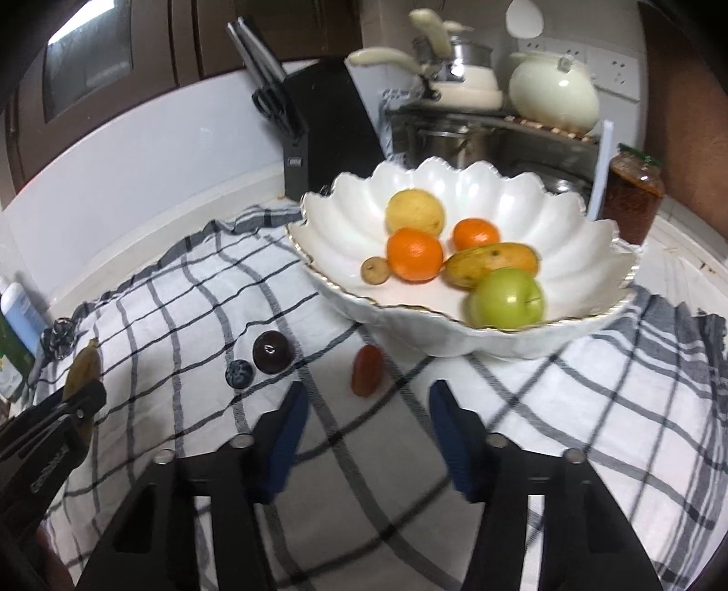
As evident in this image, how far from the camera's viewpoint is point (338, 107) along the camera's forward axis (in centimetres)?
32.6

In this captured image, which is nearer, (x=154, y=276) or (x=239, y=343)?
(x=239, y=343)

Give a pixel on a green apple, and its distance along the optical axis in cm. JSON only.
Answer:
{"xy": [508, 303], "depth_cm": 14.9}

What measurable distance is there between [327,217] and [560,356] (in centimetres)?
23.1

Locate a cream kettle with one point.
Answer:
(553, 93)

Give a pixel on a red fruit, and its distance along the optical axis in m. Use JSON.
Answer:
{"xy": [366, 376], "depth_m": 0.165}

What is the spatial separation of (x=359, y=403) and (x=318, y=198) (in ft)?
0.61

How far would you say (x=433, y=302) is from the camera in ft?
0.70

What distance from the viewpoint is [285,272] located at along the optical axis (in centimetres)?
27.4

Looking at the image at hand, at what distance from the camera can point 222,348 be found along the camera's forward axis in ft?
0.68

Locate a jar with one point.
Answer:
[635,197]

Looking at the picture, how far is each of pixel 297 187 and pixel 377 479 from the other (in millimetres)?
410

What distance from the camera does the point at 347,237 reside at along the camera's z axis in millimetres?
262

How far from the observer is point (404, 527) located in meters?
0.11

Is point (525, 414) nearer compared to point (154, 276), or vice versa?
point (525, 414)

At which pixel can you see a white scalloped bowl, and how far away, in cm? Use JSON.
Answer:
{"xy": [568, 227], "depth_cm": 22.8}

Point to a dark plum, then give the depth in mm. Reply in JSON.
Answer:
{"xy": [272, 352], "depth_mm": 177}

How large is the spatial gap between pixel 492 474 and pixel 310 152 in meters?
0.41

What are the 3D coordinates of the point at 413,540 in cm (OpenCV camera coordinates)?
(2.2, 11.1, 10.2)

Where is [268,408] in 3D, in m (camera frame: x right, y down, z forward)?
(-0.064, 0.062, 0.165)

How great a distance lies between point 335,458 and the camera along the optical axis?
14.0 cm

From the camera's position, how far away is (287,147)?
14.81 inches

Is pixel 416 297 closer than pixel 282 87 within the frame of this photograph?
Yes
